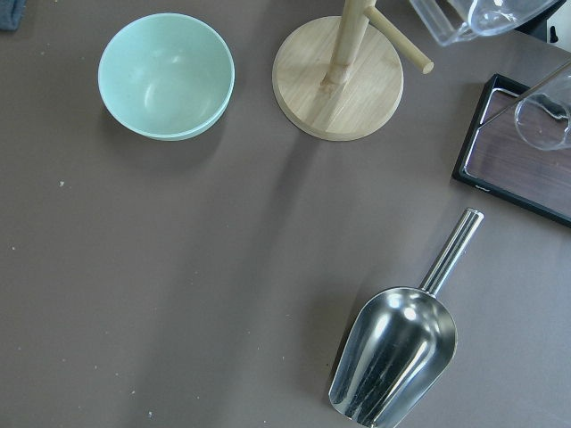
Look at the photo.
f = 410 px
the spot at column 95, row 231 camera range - 43.5 cm
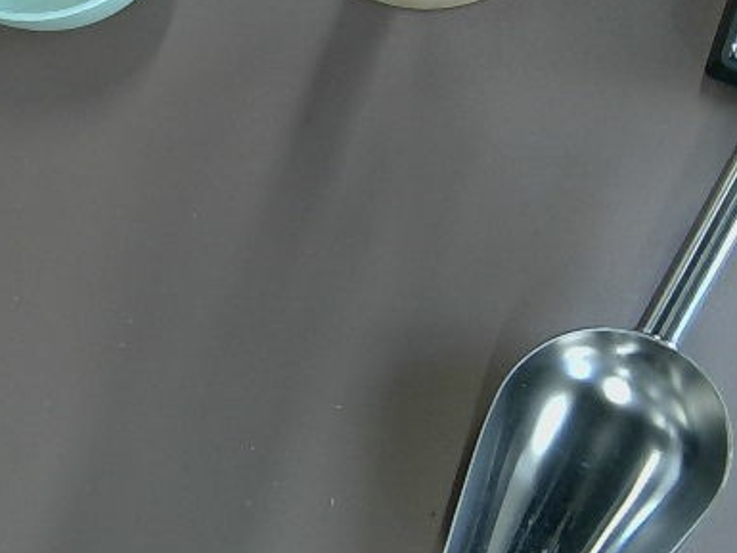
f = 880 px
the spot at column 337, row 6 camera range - 43.3 cm
